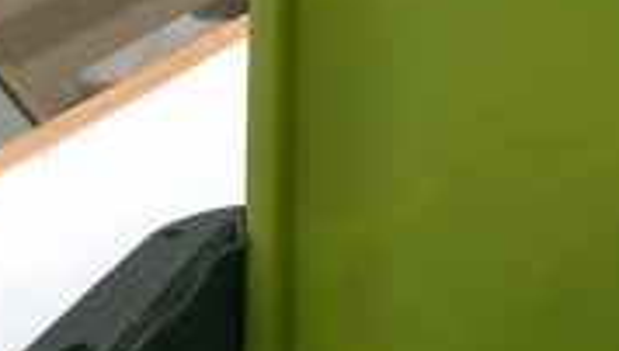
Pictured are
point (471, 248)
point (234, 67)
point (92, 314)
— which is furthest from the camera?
point (234, 67)

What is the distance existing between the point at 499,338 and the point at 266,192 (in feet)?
0.110

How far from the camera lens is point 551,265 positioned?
0.091m

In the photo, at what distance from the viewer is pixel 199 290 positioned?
8.0 cm

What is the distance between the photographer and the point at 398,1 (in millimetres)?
97

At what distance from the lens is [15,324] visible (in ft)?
1.022

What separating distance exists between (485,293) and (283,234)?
0.085 feet

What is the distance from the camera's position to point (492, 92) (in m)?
0.094

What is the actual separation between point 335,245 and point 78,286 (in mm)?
239

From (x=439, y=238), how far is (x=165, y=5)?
1451 mm

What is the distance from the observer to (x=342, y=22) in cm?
9.8

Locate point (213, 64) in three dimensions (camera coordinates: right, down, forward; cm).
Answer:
(-4.9, -6.0, 43.3)

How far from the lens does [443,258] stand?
94 mm

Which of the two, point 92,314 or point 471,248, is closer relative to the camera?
point 92,314

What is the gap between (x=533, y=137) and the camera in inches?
3.65

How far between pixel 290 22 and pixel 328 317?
3.7 centimetres

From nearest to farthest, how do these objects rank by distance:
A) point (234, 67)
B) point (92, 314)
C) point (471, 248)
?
point (92, 314) → point (471, 248) → point (234, 67)

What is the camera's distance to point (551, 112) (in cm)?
9.2

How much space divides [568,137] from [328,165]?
0.101 feet

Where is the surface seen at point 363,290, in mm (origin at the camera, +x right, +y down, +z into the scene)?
(7, 14, 95)

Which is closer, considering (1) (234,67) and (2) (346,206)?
(2) (346,206)

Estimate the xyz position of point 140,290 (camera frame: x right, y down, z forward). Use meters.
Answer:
(-0.016, 0.011, 0.077)

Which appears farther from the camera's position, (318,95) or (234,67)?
(234,67)
